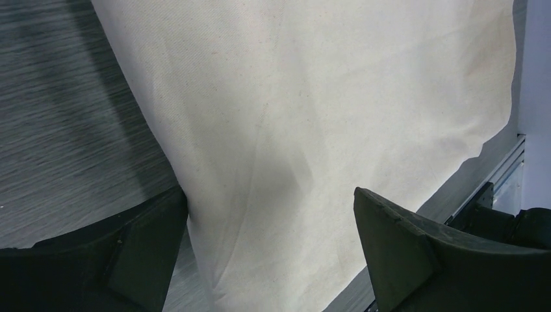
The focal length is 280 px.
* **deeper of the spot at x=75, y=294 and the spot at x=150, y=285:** the spot at x=150, y=285
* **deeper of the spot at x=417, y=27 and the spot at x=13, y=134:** the spot at x=417, y=27
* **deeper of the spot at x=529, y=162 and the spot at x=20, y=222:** the spot at x=529, y=162
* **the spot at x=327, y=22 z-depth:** 21.4 cm
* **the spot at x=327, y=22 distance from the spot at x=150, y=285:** 20.6 cm
